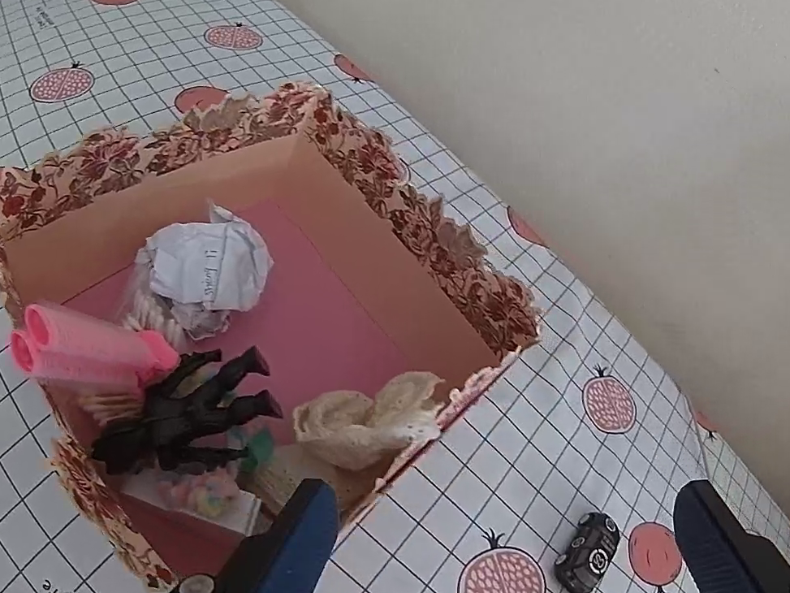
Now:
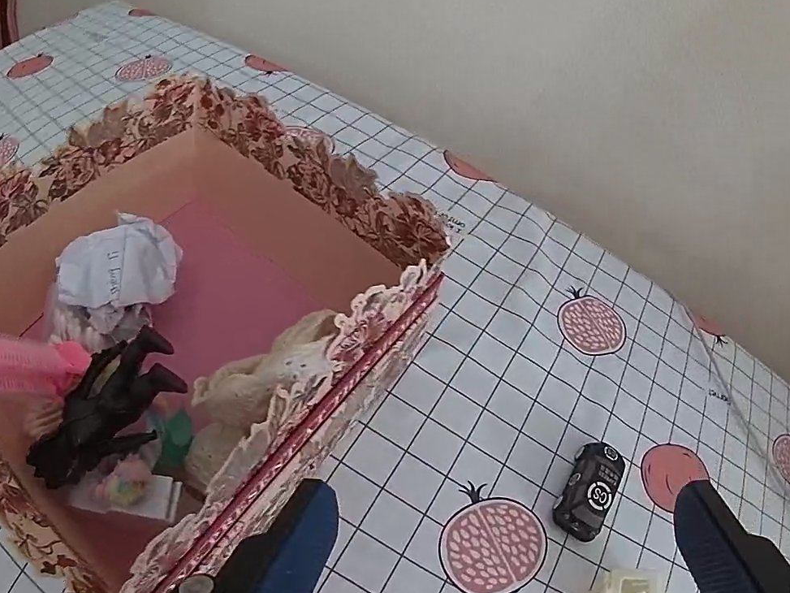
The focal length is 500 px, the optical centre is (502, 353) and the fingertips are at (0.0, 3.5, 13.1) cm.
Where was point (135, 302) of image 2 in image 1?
[226, 308]
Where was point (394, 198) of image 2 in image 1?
[495, 276]
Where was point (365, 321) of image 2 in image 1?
[468, 395]
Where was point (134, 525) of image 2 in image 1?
[209, 532]
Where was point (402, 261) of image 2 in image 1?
[485, 331]
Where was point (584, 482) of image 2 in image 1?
[587, 547]
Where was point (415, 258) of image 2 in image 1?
[499, 334]
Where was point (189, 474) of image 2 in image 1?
[263, 490]
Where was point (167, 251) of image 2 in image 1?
[260, 260]
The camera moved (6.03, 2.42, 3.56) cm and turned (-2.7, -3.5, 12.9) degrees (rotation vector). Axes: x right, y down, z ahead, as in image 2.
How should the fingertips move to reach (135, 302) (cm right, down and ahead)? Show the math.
Match in image 1: (226, 308)
Lens distortion: too large to triangulate
Depth ≈ 21.5 cm
Right of the camera ≈ -19.8 cm
Down from the camera ≈ -2.8 cm
Offset = (right, down, depth) - fingertips = (-19.8, -2.8, 21.5) - (0.0, 3.5, 13.1) = (-19.8, -6.3, 8.4) cm
Between the fingers? no
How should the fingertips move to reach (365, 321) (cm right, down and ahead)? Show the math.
Match in image 1: (468, 395)
Lens distortion: small
Without the rotation = (468, 395) rotated by (2.7, 3.5, -12.9) degrees = (506, 375)
Parallax in x = 506 - 365 = 141 px
Pixels from centre = 506 - 502 = 4 px
Depth = (focal length · move right - pixels from centre · move ahead) / parallax = (500 · 6.03 - 4 · 3.56) / 141 = (3015 - 14.24) / 141 = 3000.76 / 141 = 21.3 cm
Right of the camera ≈ -6.0 cm
Down from the camera ≈ -1.4 cm
Offset = (right, down, depth) - fingertips = (-6.0, -1.4, 21.3) - (0.0, 3.5, 13.1) = (-6.0, -4.9, 8.2) cm
Between the fingers? no
